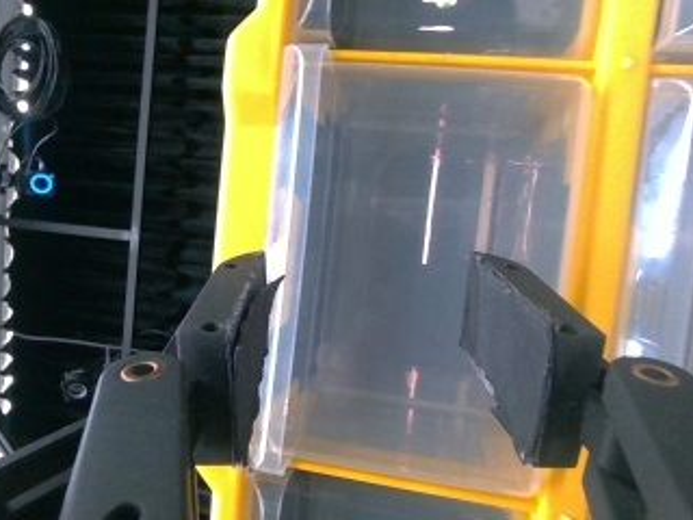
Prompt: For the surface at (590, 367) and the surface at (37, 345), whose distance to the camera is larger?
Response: Probably the surface at (37, 345).

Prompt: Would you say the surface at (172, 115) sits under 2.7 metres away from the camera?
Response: yes

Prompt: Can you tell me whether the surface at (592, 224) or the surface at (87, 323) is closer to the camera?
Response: Pretty sure it's the surface at (592, 224).

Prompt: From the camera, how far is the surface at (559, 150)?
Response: I'd say 0.132 metres.

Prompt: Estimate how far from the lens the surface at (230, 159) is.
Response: Approximately 0.135 metres.

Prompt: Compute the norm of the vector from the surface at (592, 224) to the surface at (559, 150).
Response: Estimated: 0.022 metres.

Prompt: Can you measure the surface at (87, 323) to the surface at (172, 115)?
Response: The distance is about 1.029 metres.

